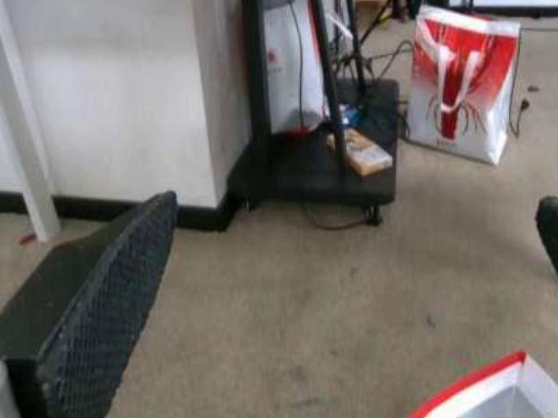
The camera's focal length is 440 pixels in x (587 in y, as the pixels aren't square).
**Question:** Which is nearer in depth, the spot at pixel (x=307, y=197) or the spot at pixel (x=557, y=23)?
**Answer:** The spot at pixel (x=307, y=197).

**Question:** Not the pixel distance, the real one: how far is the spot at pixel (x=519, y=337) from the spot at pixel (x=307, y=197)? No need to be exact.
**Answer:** Around 0.50 m.

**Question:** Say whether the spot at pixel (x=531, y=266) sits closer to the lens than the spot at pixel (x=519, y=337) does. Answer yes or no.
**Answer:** No.

